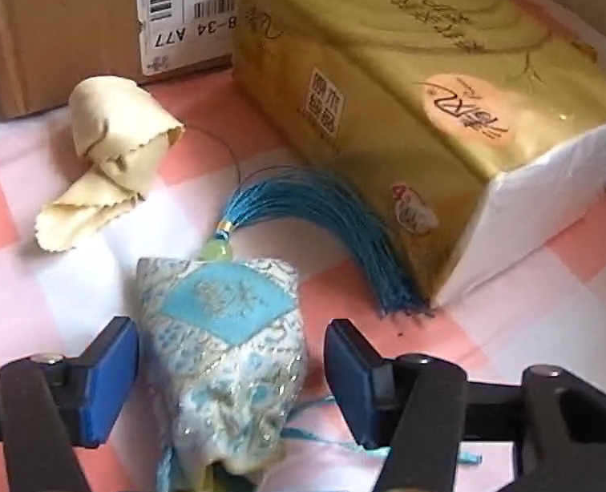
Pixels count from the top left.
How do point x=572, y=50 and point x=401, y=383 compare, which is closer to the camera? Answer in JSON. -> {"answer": "point x=401, y=383"}
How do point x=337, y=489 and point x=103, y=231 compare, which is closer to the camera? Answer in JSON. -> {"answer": "point x=337, y=489"}
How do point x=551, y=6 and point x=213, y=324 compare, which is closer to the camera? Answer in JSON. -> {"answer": "point x=213, y=324"}
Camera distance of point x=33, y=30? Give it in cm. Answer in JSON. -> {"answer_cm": 19.1}
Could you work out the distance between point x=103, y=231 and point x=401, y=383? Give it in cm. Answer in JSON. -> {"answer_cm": 12.4}
